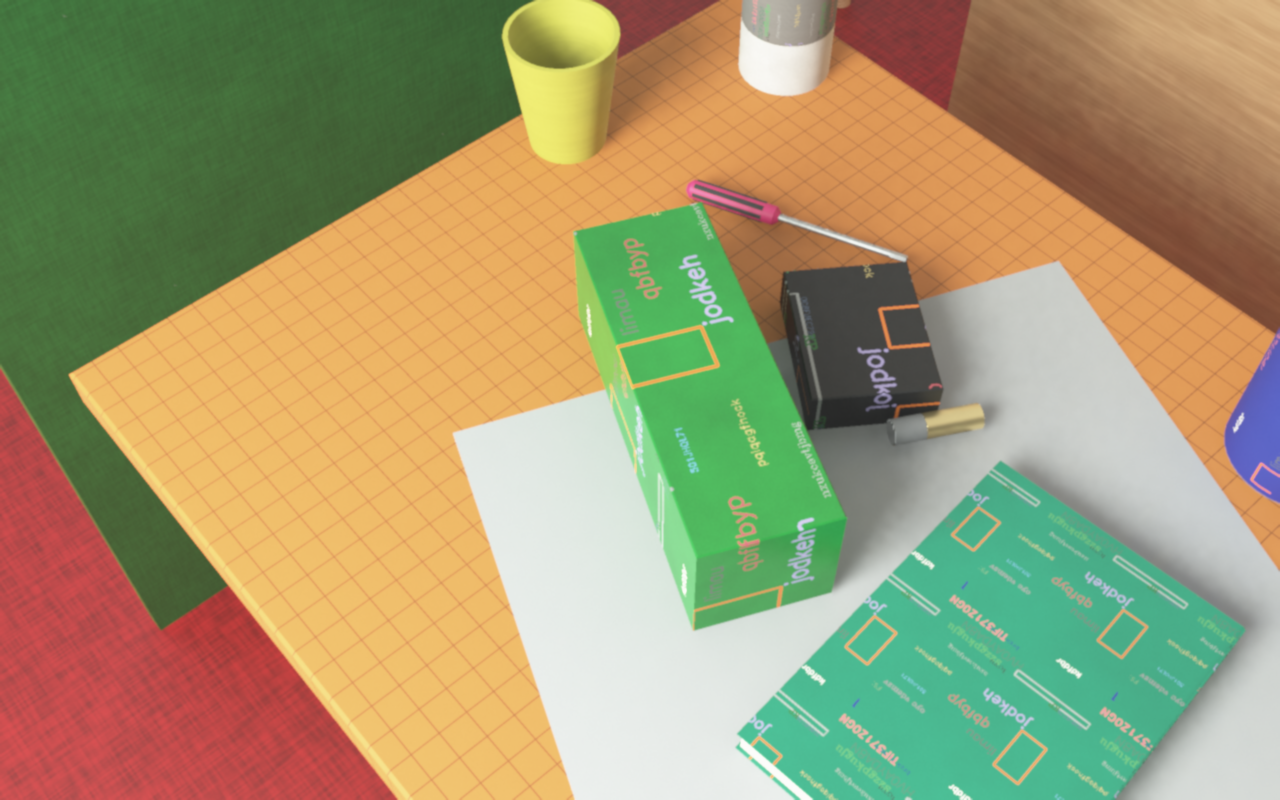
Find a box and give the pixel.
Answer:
(858, 345)

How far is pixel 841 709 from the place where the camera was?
649mm

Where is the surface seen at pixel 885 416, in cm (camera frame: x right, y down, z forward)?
(13.2, 0.9, 75.8)

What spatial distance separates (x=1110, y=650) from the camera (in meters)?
0.67

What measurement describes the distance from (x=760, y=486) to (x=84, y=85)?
0.59 meters

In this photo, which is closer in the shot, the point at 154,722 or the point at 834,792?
the point at 834,792

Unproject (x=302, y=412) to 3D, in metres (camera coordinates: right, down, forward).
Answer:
(-0.184, 0.007, 0.773)

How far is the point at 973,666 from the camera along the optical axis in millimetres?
661

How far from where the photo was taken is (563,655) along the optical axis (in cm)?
68.4

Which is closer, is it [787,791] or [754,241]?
[787,791]

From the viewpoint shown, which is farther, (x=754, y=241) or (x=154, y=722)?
(x=154, y=722)

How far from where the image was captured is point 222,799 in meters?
1.30

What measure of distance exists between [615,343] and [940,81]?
4.284 ft

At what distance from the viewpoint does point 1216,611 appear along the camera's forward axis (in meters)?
0.68

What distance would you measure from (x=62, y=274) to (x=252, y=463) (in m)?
0.39

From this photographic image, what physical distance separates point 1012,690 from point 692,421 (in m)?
0.19

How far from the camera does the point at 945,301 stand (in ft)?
2.68

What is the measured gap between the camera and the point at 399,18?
1115 millimetres
